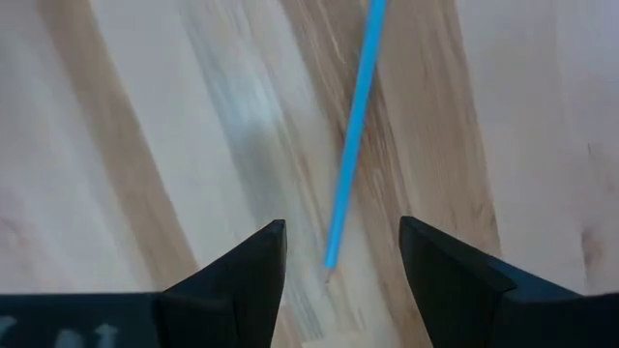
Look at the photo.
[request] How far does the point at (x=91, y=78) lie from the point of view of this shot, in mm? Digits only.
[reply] 161
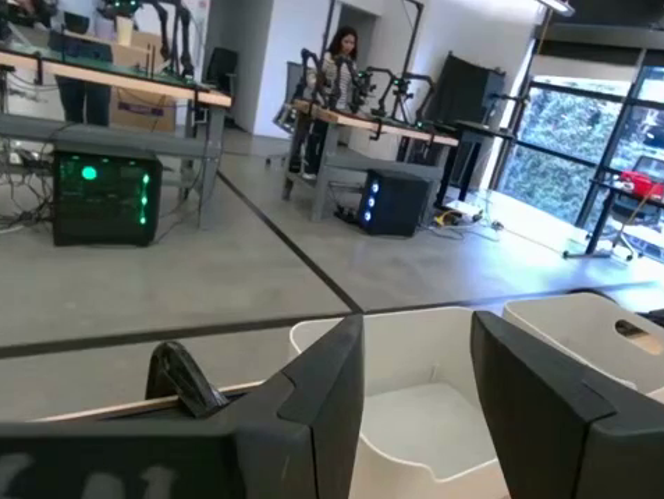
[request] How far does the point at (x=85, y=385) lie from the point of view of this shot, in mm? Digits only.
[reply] 1511
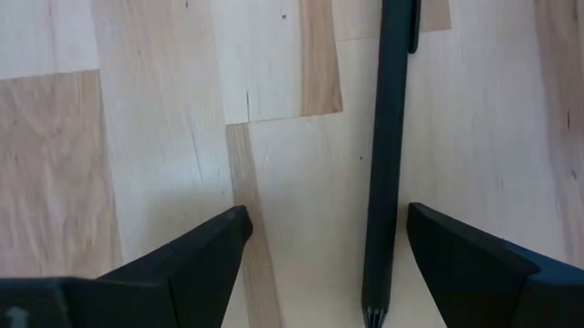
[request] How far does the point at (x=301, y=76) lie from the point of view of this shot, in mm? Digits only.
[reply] 111
